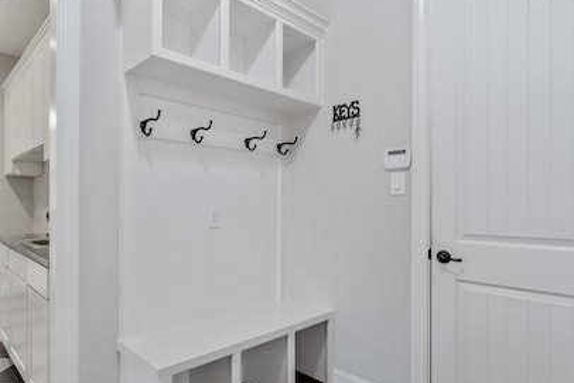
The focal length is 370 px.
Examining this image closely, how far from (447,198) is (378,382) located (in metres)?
1.06

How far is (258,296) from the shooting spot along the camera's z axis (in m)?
2.30

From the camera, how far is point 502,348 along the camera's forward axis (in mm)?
1675

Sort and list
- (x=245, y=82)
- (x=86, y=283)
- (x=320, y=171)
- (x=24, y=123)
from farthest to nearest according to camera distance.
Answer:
1. (x=24, y=123)
2. (x=320, y=171)
3. (x=245, y=82)
4. (x=86, y=283)

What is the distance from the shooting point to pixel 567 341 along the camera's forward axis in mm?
1540

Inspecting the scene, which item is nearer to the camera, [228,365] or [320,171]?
[228,365]

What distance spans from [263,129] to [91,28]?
1122 millimetres

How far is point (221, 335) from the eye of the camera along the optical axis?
1756 mm

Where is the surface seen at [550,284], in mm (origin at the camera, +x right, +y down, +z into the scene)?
(1035, 375, 1573)

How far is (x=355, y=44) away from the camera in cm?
220

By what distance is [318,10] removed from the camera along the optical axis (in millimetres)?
2390

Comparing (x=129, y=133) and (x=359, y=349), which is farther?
(x=359, y=349)

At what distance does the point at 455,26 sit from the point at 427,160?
0.63 metres

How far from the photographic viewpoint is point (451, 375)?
70.8 inches

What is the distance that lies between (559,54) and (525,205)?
0.60 meters

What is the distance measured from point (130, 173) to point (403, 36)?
155cm

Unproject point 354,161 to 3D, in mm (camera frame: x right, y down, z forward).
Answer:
(371, -167, 2173)

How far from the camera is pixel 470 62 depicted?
179 cm

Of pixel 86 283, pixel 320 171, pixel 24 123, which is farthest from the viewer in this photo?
pixel 24 123

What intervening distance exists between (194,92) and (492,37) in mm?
1419

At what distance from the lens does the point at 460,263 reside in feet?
5.87

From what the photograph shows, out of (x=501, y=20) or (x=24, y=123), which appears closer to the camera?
(x=501, y=20)

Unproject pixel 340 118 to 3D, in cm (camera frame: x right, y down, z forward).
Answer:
(30, -43, 224)
